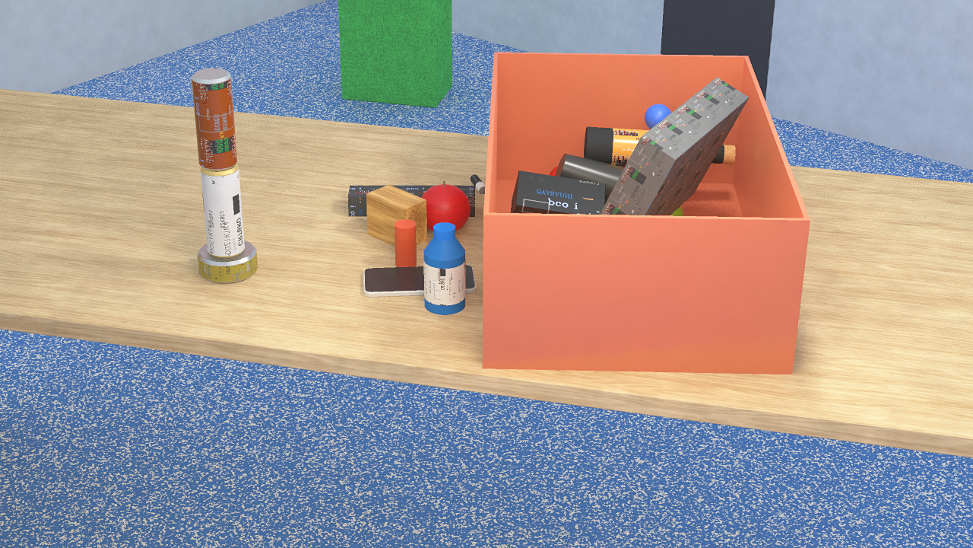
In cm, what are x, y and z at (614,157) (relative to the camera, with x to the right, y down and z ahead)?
(19.7, -17.8, 233.0)

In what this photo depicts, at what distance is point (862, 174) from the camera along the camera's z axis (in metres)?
2.523

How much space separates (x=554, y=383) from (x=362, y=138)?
0.863 metres

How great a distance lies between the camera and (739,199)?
2.409 m

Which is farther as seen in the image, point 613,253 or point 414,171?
point 414,171

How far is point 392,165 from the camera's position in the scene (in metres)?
2.544

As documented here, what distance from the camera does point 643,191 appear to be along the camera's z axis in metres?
2.026

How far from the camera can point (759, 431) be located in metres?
3.215

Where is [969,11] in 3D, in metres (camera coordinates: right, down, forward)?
(1.366, -0.743, 4.285)

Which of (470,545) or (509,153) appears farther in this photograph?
(470,545)

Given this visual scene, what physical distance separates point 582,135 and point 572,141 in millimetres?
19

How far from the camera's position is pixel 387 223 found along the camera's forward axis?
226.7cm

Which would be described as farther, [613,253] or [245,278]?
[245,278]

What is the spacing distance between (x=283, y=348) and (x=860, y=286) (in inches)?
32.45

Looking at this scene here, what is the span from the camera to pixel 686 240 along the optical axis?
187.0 centimetres

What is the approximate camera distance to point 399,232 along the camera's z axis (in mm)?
2184

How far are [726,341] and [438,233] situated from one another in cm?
41.2
